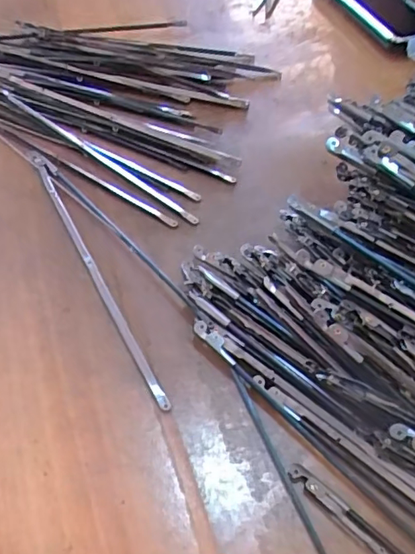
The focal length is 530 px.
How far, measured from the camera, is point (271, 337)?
25.8cm

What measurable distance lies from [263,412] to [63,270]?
0.131 meters

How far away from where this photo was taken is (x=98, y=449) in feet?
0.760

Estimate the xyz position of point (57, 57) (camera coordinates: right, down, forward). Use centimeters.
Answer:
(-11.1, -16.2, 38.7)

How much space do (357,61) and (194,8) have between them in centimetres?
14.8

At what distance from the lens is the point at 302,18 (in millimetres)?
462

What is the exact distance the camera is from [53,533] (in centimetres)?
21.1

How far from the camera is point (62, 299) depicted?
27.5cm

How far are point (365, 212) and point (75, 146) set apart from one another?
191 mm

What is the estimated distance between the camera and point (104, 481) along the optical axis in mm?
224

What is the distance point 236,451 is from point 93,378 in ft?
0.246

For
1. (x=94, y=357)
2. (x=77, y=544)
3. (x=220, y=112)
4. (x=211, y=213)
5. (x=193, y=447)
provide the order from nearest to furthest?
(x=77, y=544) → (x=193, y=447) → (x=94, y=357) → (x=211, y=213) → (x=220, y=112)

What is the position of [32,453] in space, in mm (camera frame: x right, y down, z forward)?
(-77, 77, 229)

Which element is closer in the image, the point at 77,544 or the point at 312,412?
the point at 77,544

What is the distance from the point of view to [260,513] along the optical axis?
0.717 feet

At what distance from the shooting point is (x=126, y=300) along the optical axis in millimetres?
277

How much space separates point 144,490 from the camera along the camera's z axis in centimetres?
22.2

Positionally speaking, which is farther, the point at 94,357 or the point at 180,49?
the point at 180,49

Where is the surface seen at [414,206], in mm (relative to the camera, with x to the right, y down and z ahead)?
(95, -32, 247)

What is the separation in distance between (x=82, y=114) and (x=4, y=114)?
54mm

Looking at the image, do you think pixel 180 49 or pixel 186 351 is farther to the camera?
pixel 180 49

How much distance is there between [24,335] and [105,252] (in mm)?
62

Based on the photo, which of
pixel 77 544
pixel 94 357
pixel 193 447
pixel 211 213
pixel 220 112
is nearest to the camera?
pixel 77 544
